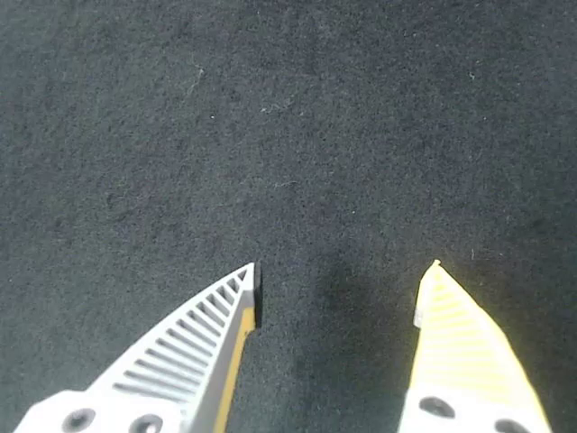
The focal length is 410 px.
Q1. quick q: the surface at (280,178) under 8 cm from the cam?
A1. no

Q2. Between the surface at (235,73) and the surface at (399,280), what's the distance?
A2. The distance is about 11.5 cm.

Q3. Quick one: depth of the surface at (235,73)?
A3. Around 18.7 cm.

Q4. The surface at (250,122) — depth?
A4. The surface at (250,122) sits about 18.0 cm away.

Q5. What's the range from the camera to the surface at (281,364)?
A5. Roughly 15.4 cm.

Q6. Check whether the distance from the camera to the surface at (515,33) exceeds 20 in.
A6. no

